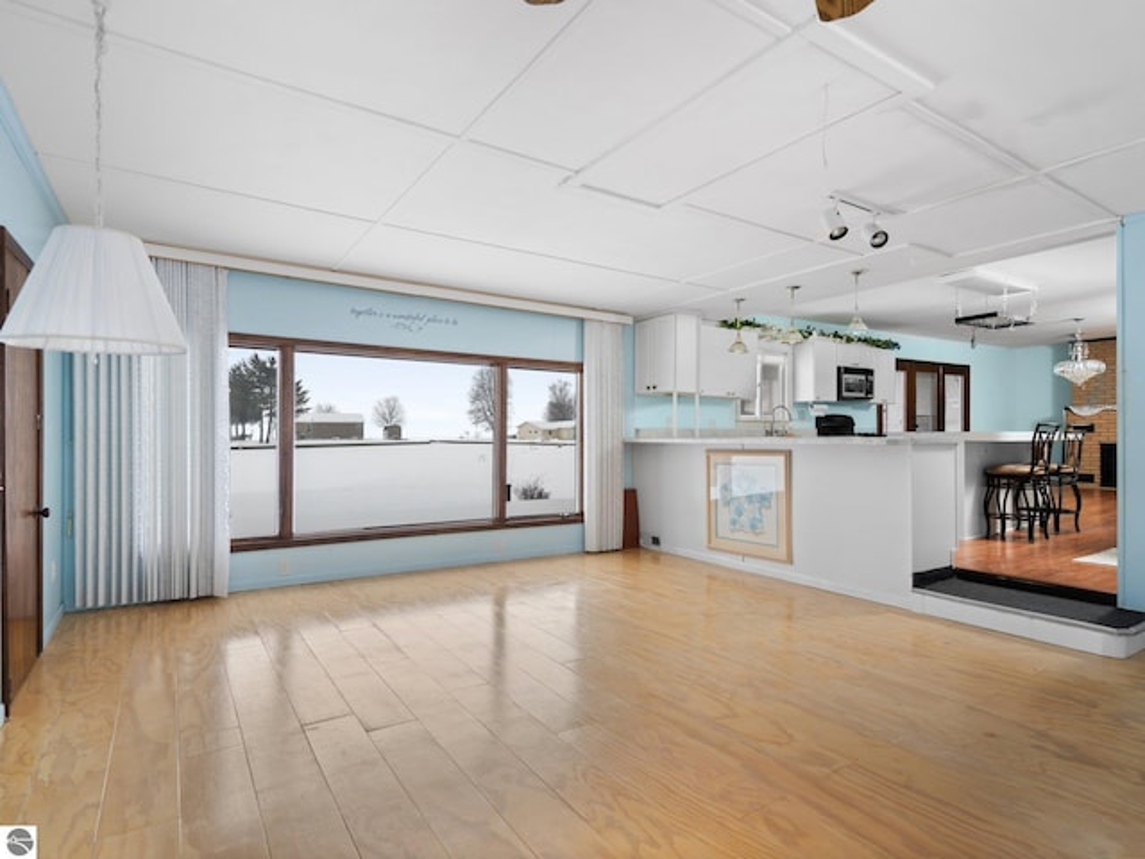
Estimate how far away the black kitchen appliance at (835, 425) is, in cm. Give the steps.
Edges: (815, 425), (855, 425)
True size: about 36.6 cm
Size in pixels = 855 - 815 = 40 px
Focal length: about 620 px
Depth = focal length * true size / size in pixels = 620 * 36.6 / 40 = 567.3 cm
